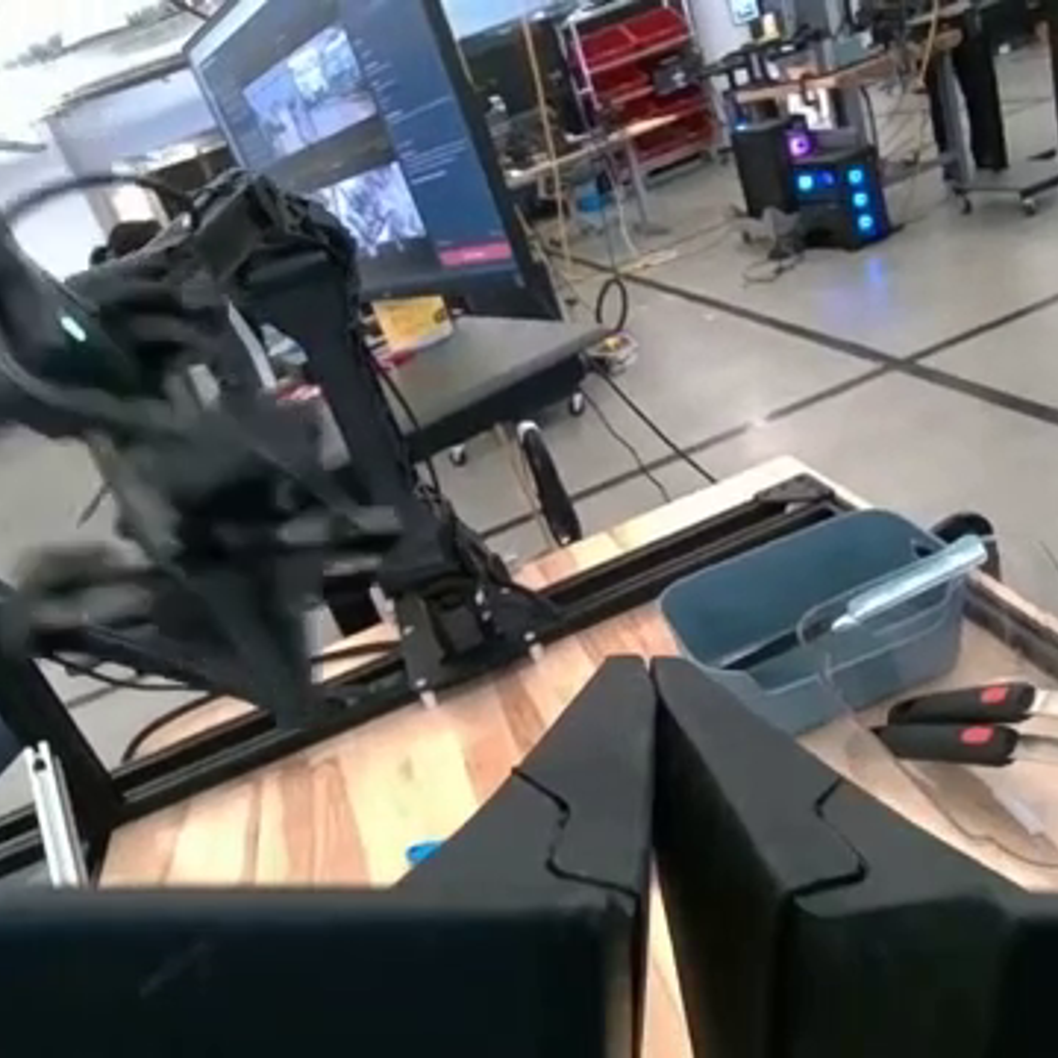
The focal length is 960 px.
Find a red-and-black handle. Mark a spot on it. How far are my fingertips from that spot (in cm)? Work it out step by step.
Where the fingertips would meet: pixel (652, 695), depth: about 10.9 cm
Red-and-black handle: pixel (953, 745), depth: about 56.2 cm
Ahead = object depth - fingertip depth = 56.2 - 10.9 = 45.3 cm
Right of the fingertips: about 22.2 cm
Down from the fingertips: about 10.7 cm
Straight-line distance = sqrt(ahead^2 + right^2 + down^2) = sqrt(45.3^2 + 22.2^2 + 10.7^2) = 51.6 cm
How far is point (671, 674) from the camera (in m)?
0.096
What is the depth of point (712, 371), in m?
4.110
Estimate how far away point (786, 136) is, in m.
5.270
